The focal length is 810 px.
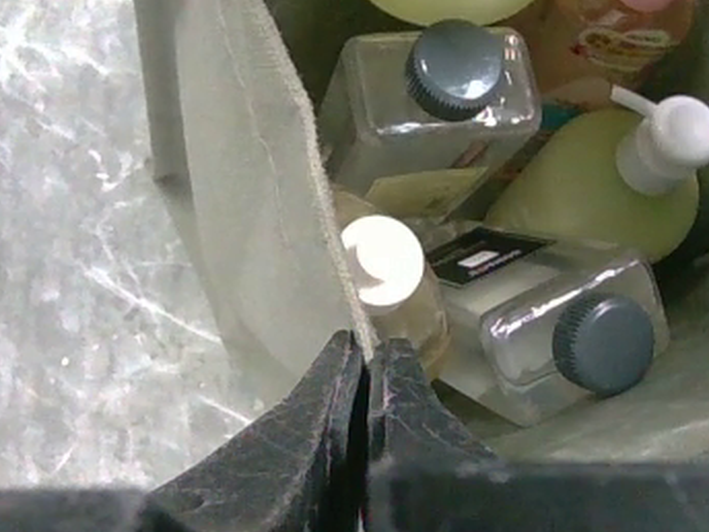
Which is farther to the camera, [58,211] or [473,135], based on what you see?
[58,211]

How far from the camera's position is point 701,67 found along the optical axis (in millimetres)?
343

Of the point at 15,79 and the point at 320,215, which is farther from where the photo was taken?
the point at 15,79

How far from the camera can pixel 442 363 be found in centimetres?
30.8

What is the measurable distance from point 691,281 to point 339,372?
0.948ft

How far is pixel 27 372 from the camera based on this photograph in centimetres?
41.1

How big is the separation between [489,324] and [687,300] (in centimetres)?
10.7

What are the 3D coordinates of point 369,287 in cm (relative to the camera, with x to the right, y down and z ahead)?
(0.5, 0.7, 25.8)

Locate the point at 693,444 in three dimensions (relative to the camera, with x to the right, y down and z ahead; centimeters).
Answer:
(7.8, 4.1, 18.2)

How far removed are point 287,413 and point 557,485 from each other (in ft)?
0.234

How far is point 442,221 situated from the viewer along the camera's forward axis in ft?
1.376

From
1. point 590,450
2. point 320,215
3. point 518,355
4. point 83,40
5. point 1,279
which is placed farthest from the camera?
point 83,40

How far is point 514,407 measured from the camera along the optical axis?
0.948ft

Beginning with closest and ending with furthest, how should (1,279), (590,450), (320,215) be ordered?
1. (320,215)
2. (590,450)
3. (1,279)

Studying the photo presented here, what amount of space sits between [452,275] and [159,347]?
16.4cm

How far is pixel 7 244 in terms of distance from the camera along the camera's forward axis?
1.388 ft

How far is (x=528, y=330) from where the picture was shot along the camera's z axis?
29.0 centimetres

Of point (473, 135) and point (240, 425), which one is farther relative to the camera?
point (240, 425)

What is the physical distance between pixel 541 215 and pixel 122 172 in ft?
0.733

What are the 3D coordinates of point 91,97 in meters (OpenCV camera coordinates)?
(-0.143, -0.092, 0.448)

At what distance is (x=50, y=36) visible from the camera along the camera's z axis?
0.452 meters

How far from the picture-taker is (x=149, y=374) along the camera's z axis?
420 mm

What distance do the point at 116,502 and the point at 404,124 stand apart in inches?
10.47
